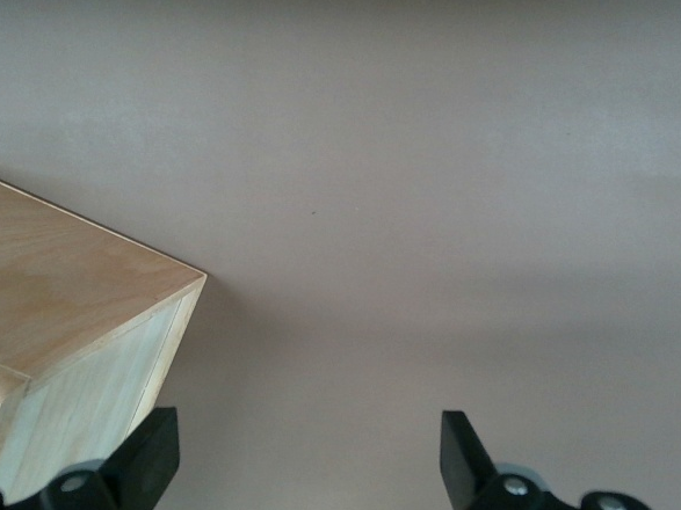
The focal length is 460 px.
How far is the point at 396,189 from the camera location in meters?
0.57

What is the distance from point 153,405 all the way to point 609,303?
59.9cm

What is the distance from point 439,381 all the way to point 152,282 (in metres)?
0.38

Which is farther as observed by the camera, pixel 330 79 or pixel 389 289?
pixel 389 289

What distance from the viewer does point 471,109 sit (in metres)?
0.55

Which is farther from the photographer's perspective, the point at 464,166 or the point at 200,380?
the point at 200,380

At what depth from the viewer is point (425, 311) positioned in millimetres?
596

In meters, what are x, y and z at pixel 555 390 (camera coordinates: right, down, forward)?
(0.286, 0.180, 0.614)

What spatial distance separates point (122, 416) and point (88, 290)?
0.15 meters

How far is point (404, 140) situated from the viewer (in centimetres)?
55.4

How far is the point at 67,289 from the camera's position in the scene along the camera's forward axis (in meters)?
0.45

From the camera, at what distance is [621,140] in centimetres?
55.0

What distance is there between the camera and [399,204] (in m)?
0.57

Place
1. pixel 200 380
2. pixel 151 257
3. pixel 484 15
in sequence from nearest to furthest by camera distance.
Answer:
pixel 484 15 < pixel 151 257 < pixel 200 380

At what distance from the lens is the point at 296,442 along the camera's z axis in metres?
0.64

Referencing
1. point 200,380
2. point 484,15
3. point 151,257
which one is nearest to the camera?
point 484,15

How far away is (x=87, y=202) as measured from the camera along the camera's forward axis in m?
0.58

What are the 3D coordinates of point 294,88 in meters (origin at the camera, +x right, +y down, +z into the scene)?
(-0.055, -0.198, 0.547)

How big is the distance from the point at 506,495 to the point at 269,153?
0.51 m

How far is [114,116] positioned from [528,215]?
521 millimetres

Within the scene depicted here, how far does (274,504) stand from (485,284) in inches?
16.93

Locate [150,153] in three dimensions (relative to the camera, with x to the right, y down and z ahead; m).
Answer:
(-0.233, -0.125, 0.569)

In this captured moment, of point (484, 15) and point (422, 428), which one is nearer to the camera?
point (484, 15)
